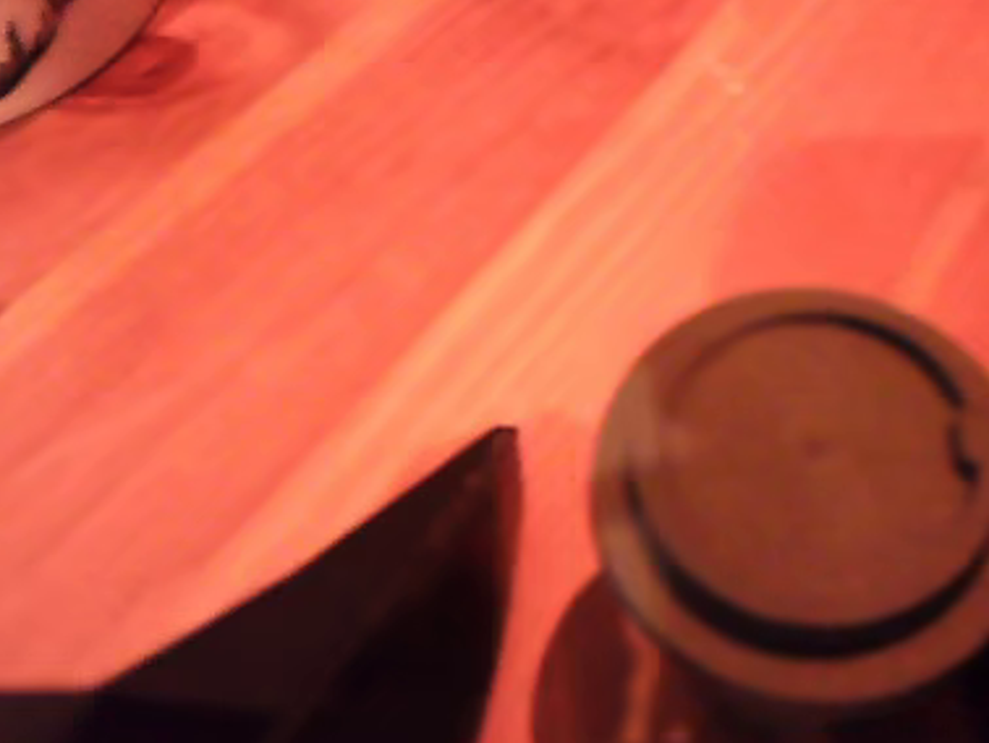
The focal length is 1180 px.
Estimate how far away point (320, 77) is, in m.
0.177
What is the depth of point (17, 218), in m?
0.160
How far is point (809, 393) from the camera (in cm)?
9.6
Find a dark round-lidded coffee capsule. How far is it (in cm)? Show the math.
Pixel: (812, 501)
Edges: (702, 669), (930, 327)
Size in the image = sqrt((930 - 702)^2 + (669 - 327)^2) = 411 px
Real size ≈ 3.4 cm
Depth = focal length * real size / size in the image = 1180 * 3.4 / 411 = 9.8 cm
